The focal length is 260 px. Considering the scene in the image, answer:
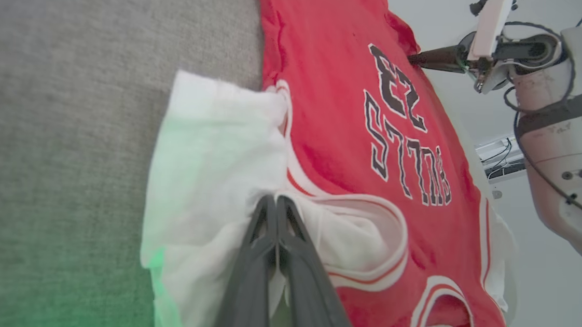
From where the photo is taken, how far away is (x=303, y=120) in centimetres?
12.9

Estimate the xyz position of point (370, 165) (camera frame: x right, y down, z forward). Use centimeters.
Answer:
(5.4, 0.1, 17.6)

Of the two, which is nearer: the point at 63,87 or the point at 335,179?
the point at 63,87

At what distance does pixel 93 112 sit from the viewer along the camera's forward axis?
80 millimetres

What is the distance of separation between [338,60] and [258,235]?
0.149 m

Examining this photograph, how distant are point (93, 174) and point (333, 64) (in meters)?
0.153

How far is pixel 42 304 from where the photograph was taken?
6.2 cm

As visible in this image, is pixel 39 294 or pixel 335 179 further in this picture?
pixel 335 179

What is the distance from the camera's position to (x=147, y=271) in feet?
0.263

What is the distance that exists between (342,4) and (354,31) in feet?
0.091

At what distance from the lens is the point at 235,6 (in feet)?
0.441

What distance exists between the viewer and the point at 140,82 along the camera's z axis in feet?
0.300

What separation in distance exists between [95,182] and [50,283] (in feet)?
0.100

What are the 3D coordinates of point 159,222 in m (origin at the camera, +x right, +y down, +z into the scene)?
(-0.043, 0.019, 0.081)

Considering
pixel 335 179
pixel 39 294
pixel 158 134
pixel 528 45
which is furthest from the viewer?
pixel 528 45

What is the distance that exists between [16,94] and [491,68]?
415mm

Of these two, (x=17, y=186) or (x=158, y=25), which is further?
(x=158, y=25)

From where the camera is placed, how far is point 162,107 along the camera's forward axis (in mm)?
94

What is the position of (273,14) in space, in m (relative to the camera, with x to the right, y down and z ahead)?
(-0.010, -0.085, 0.144)

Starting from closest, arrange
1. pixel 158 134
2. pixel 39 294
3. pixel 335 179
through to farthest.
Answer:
pixel 39 294 → pixel 158 134 → pixel 335 179

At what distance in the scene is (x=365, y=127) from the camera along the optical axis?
0.186 m

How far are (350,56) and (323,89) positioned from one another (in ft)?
0.227

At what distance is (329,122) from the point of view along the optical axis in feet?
0.487
